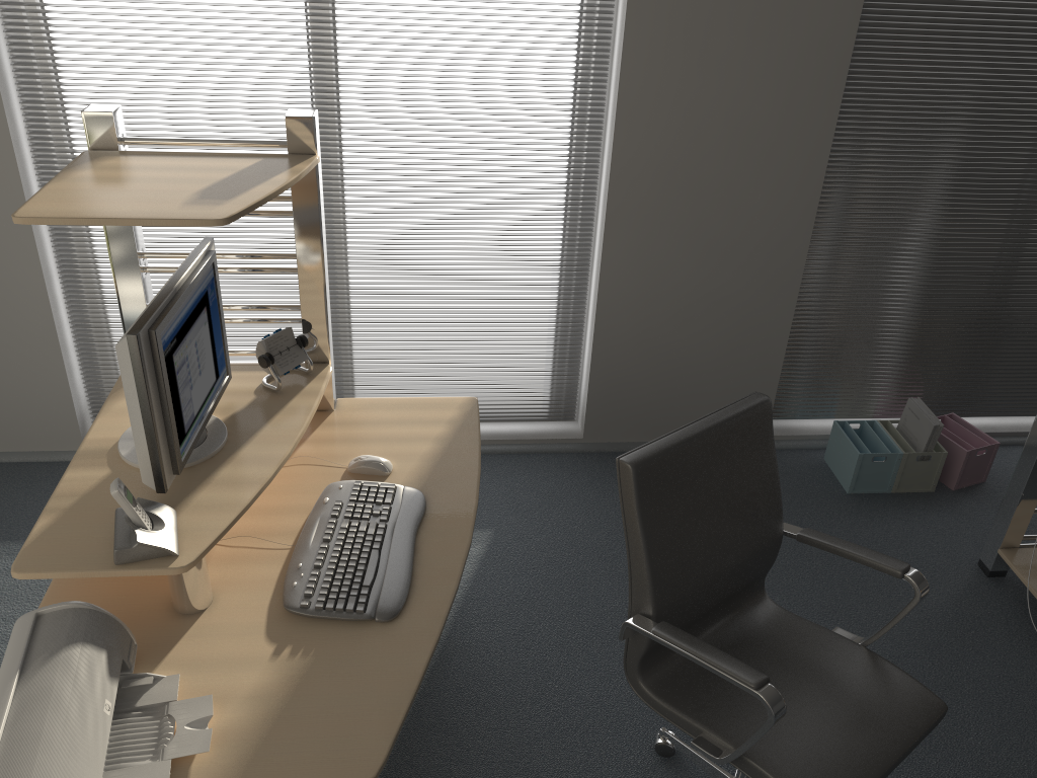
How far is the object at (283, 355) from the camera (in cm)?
237.9
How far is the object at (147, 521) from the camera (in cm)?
179.4
